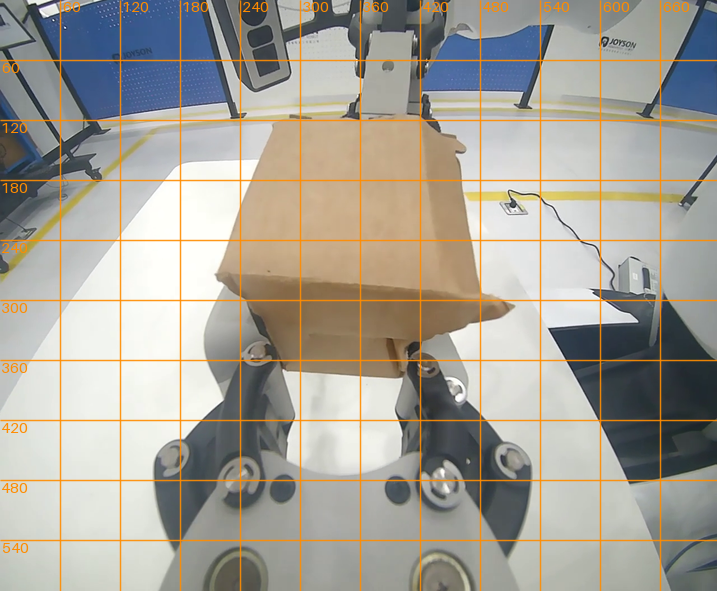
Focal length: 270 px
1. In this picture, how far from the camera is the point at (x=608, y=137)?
2104 mm
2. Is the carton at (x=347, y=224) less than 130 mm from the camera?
yep
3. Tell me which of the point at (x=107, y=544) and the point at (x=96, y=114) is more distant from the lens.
the point at (x=96, y=114)
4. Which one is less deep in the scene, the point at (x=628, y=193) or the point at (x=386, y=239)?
the point at (x=386, y=239)
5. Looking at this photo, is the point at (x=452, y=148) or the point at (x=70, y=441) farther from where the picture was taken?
the point at (x=70, y=441)
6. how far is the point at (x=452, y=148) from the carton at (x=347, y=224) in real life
58 mm
